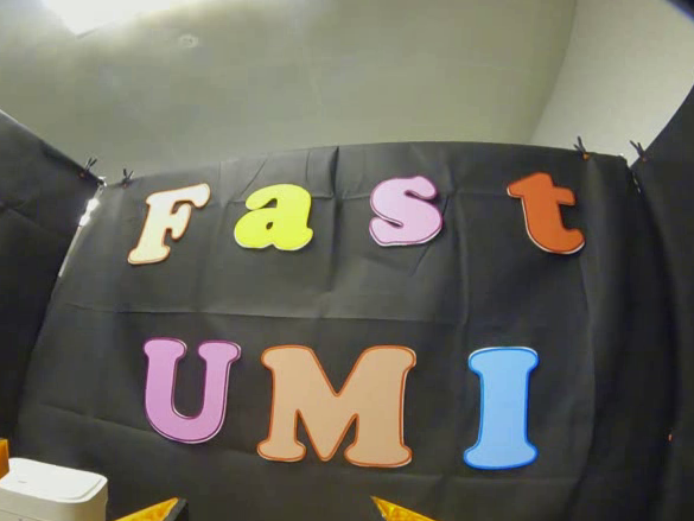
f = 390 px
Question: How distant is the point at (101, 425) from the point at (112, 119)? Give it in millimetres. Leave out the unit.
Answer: 2707

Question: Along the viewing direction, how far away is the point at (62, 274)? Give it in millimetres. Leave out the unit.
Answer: 1258

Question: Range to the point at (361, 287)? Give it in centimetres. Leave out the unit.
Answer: 97.6

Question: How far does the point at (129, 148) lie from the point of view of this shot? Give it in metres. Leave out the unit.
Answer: 2.837

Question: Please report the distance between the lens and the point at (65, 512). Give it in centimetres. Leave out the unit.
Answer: 32.0

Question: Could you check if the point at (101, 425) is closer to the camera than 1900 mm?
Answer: Yep.

